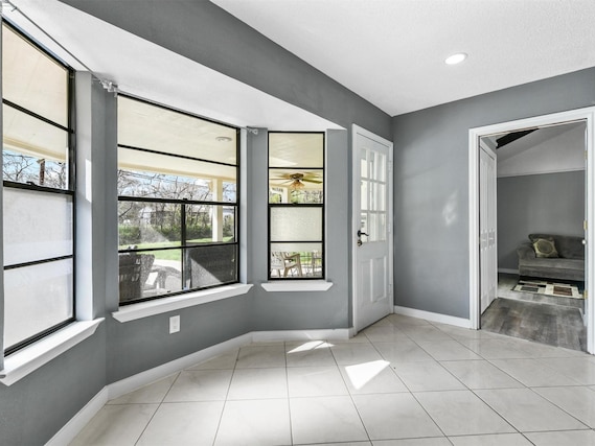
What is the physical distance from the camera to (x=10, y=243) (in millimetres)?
1383

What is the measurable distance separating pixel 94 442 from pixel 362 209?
2795mm

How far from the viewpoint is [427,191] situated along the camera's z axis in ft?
11.8

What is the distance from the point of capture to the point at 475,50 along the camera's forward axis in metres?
2.39

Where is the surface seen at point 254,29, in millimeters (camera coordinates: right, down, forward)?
(-300, -1348, 2087)

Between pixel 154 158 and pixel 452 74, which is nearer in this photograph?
pixel 154 158

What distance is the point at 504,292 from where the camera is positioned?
4859 millimetres

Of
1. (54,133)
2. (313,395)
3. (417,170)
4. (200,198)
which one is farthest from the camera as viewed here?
(417,170)

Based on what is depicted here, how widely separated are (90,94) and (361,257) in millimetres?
2691

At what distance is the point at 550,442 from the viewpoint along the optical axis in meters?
1.61

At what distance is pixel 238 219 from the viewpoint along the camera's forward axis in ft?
9.42

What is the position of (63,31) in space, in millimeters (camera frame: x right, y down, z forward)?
(-1128, -921, 1417)

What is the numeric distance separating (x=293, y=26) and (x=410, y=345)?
9.37ft

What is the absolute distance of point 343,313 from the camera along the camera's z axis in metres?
3.05

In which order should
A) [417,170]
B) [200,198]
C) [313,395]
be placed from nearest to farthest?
[313,395], [200,198], [417,170]

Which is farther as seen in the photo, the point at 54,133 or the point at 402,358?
the point at 402,358

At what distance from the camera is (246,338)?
9.37 feet

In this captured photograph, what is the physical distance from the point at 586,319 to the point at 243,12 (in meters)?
4.13

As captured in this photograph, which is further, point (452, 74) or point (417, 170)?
point (417, 170)

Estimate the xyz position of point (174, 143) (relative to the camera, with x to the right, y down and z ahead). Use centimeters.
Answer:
(-100, -64, 239)

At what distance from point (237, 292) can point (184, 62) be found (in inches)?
73.7

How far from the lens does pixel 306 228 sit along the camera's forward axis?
3.05 metres

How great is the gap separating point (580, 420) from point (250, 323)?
7.83ft
